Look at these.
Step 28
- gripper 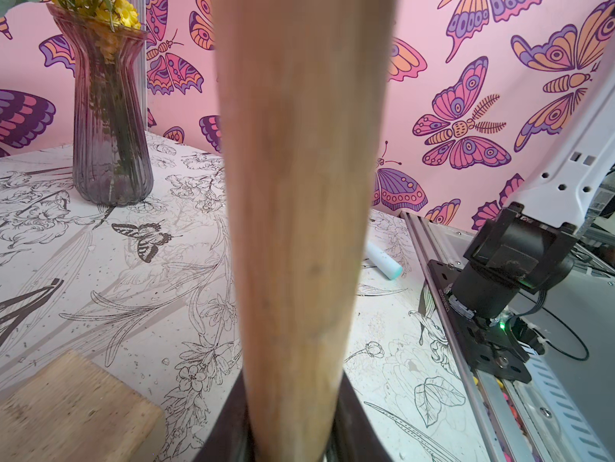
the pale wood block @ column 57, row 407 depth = 14 cm
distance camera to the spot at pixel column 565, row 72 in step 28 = 50 cm
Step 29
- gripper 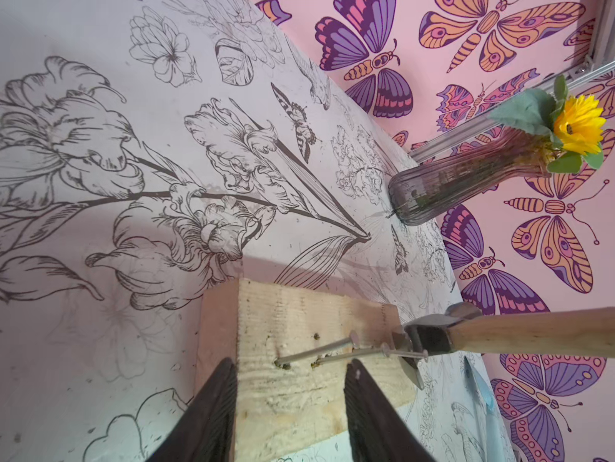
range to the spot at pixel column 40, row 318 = 10 cm
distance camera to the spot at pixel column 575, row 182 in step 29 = 62 cm
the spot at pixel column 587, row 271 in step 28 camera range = 66 cm
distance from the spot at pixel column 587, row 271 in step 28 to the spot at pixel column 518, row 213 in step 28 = 57 cm
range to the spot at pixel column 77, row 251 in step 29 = 12 cm
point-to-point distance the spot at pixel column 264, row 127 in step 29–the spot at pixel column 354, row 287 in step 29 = 19 cm
